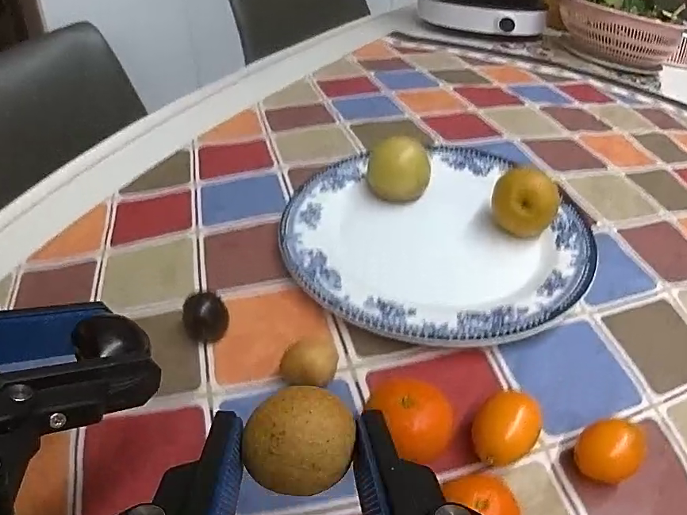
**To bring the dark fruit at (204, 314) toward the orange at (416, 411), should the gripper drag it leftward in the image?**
no

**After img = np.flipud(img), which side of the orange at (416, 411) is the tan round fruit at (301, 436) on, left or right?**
left

